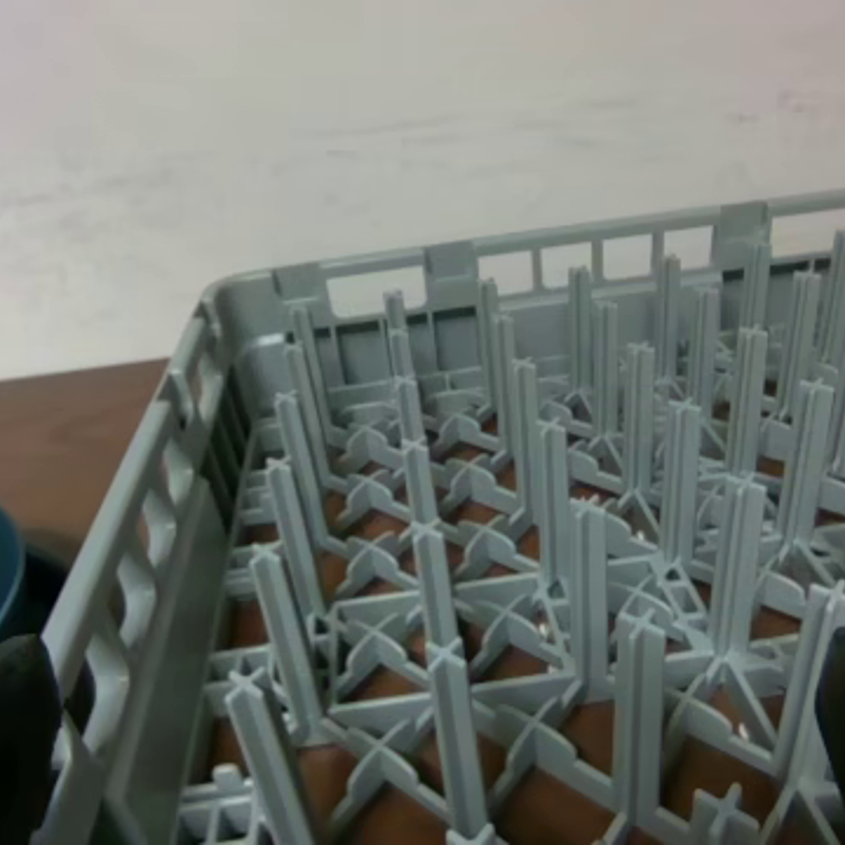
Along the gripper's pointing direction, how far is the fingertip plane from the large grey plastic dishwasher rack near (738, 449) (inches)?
10.3 in
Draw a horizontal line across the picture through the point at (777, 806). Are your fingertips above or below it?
above
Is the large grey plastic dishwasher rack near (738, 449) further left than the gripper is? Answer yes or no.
no
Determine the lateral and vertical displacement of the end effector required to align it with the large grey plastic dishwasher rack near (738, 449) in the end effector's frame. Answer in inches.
right 5.8 in, down 3.8 in
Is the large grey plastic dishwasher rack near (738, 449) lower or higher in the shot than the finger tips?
higher
